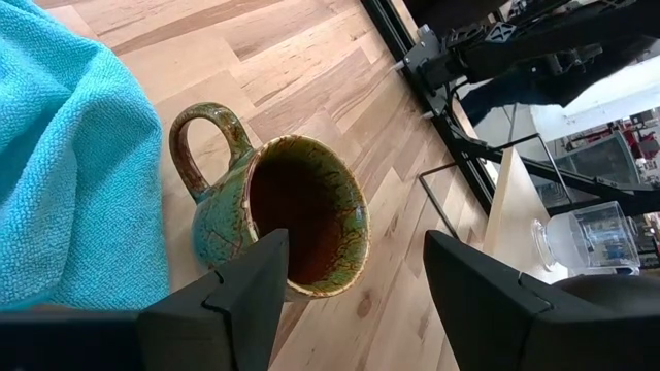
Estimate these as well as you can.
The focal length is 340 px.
After a quarter turn to the right, which edge would the turquoise cloth near (84,261) be closer to, the bottom or top?
top

To extend this photo's scene beyond the brown-lined mug, continuing away from the gripper, should I add canvas on the left or right edge?
left

